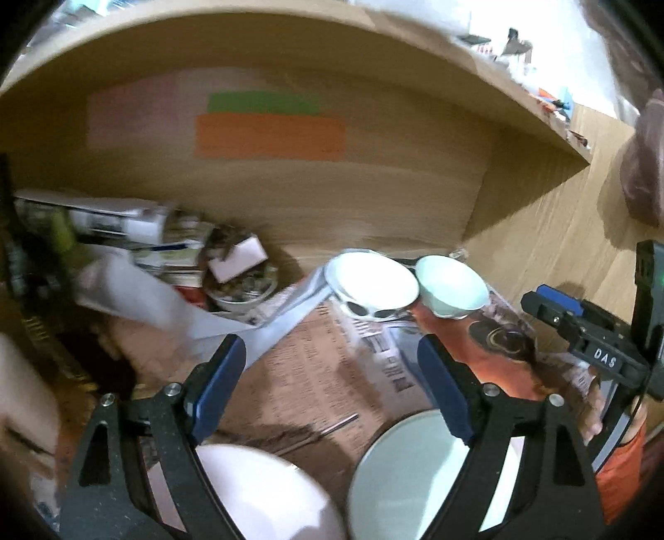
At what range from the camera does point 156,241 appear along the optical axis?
0.21 meters

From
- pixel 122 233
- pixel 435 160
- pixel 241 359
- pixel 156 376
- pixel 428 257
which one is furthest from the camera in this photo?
pixel 428 257

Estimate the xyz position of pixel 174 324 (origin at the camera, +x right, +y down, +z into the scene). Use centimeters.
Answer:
(-18.0, 6.5, 24.6)

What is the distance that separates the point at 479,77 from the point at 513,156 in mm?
307

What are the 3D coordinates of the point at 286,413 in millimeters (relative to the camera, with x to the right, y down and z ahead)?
(-48, 154, 236)

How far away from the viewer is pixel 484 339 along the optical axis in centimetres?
34.9

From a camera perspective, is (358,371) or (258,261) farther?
(258,261)

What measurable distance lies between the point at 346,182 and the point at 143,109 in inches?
12.83

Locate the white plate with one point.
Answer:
[266, 494]

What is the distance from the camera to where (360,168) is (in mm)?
373

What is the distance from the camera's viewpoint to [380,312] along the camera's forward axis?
0.34m

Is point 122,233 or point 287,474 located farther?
point 122,233

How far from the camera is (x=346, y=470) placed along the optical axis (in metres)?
0.19

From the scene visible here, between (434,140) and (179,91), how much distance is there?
0.40 metres

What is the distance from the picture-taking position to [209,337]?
28.6 centimetres

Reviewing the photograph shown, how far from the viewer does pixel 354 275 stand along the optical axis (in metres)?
0.43

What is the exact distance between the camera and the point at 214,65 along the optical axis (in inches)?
8.55

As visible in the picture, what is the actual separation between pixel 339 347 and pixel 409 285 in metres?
0.15
